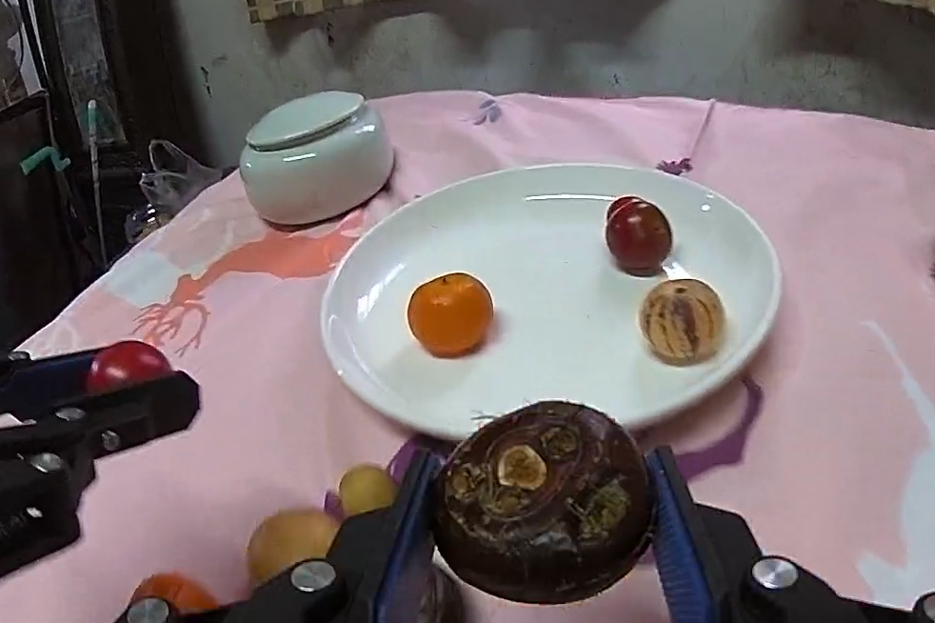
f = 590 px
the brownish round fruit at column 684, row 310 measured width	1.6 in
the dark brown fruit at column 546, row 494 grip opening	1.5 in
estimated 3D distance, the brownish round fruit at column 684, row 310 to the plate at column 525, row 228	6.5 in
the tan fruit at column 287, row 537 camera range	7.9 in
